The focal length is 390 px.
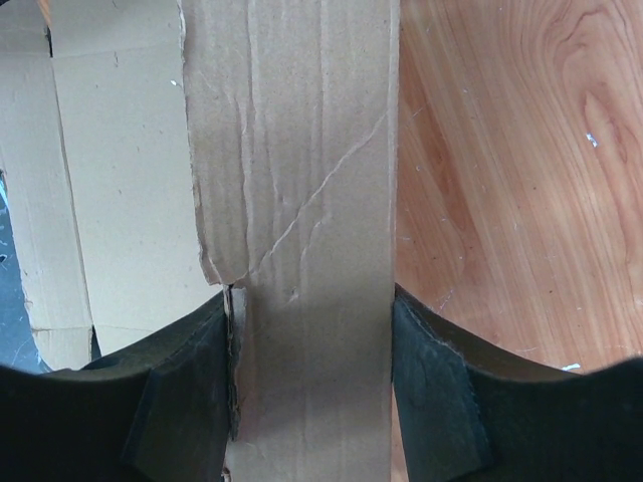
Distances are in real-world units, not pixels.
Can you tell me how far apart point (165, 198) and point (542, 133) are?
285 mm

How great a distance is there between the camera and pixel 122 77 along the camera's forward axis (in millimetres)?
316

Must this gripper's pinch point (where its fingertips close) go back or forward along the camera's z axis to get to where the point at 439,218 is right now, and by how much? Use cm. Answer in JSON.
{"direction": "forward", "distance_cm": 12.2}

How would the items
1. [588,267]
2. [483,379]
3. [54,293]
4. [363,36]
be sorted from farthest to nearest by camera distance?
[54,293], [588,267], [363,36], [483,379]

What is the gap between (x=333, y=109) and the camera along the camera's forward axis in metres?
0.108

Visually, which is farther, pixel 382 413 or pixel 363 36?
pixel 382 413

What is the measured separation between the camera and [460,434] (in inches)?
2.74

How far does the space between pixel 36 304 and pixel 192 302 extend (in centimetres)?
18.8

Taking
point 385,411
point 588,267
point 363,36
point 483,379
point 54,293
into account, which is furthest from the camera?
point 54,293

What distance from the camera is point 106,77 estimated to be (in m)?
0.319

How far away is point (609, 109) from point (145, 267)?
1.197 feet

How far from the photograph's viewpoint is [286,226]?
113 mm

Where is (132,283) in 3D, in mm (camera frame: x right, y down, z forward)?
(-172, 42, 359)

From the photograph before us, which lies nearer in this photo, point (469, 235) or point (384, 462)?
point (384, 462)

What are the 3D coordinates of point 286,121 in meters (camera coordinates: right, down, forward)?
(-0.009, -0.032, 0.108)

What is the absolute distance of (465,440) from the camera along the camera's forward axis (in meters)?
0.067

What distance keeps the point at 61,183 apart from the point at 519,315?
0.396 metres

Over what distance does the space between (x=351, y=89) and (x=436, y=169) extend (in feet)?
0.569

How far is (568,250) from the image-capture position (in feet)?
0.825

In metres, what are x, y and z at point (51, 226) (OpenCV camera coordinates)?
(-0.254, -0.011, 0.368)

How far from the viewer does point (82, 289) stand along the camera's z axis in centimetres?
37.7

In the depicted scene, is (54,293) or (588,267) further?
(54,293)

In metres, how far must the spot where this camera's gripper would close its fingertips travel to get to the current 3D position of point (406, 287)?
0.159

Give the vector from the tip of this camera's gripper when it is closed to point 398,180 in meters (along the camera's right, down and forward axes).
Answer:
(0.062, -0.060, 0.125)

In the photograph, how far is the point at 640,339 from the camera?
0.821 ft

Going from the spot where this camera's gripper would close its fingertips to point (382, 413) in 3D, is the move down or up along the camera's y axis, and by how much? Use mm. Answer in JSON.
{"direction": "down", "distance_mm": 37}
